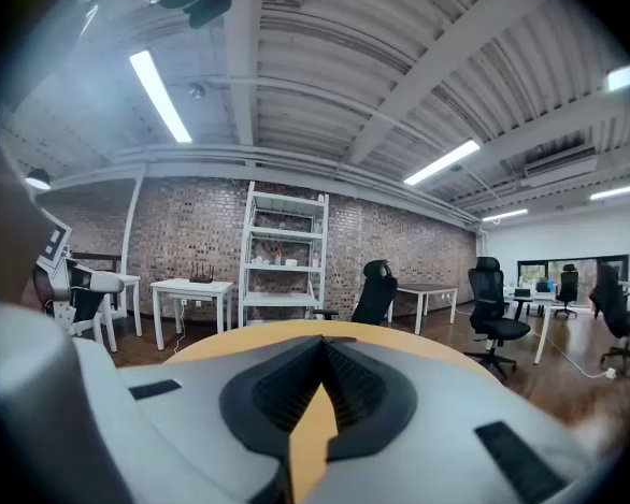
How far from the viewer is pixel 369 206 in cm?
298.3

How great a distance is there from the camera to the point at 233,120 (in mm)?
1819

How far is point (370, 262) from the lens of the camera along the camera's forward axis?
51.37 inches

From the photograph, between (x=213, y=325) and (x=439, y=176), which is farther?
(x=439, y=176)

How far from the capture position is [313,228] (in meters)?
2.62

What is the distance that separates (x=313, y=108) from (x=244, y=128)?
2.884ft

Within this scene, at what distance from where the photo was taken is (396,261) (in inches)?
120.22

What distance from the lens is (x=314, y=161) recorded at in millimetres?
2201

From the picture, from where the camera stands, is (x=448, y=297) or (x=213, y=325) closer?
(x=213, y=325)

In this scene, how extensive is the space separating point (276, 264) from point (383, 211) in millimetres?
2364

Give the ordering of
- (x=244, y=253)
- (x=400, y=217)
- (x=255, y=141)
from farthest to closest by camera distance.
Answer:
1. (x=400, y=217)
2. (x=255, y=141)
3. (x=244, y=253)

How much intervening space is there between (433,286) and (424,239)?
3.755 ft

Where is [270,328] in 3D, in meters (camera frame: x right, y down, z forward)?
(-0.207, 0.351, 0.698)

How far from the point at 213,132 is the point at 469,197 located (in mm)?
5497

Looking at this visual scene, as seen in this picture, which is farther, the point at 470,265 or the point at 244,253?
the point at 470,265

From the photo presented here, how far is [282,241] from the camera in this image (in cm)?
248.3

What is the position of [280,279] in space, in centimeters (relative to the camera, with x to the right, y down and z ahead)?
(-53.0, 42.2, 241.8)

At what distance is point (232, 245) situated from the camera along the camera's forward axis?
2.31 metres

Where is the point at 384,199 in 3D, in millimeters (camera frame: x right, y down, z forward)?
(1395, -1072, 3052)

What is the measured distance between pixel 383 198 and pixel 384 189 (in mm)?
288

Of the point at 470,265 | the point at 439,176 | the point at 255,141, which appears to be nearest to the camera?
the point at 255,141

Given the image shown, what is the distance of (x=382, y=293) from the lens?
41.84 inches

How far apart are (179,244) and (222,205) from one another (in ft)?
2.93
